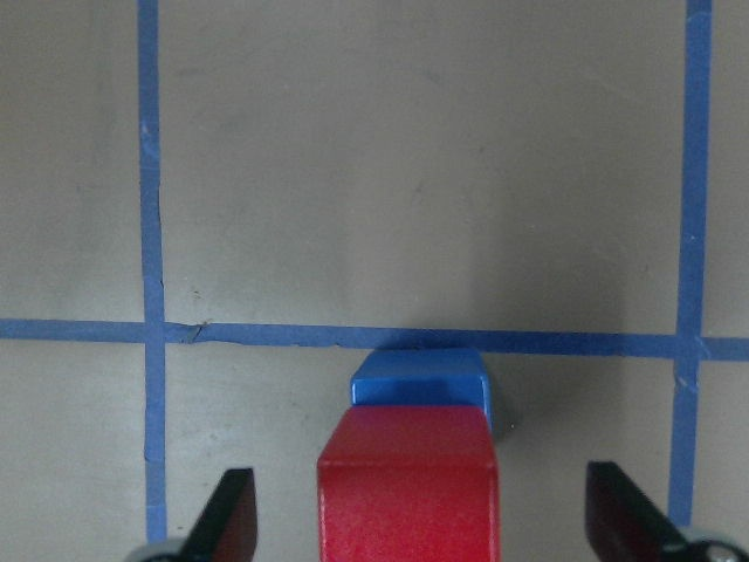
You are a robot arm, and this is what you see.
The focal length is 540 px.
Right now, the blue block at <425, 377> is 4.2cm from the gripper tips.
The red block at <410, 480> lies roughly 1.0cm from the fingertips.
